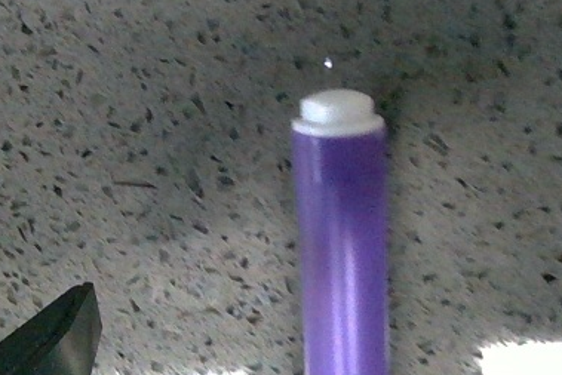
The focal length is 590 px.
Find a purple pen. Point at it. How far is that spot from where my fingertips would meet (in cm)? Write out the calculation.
Where the fingertips would meet: pixel (327, 308), depth ~ 10.2 cm
Purple pen: pixel (340, 129), depth ~ 9.4 cm
Forward = object depth - fingertip depth = 9.4 - 10.2 = -0.8 cm
Right of the fingertips ~ 0.1 cm
Down from the fingertips ~ -3.0 cm
Distance = sqrt(forward**2 + right**2 + down**2) = sqrt((-0.8)**2 + 0.1**2 + (-3.0)**2) = 3.1 cm
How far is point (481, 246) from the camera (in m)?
0.11
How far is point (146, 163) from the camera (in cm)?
11.4
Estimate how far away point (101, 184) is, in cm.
11.6
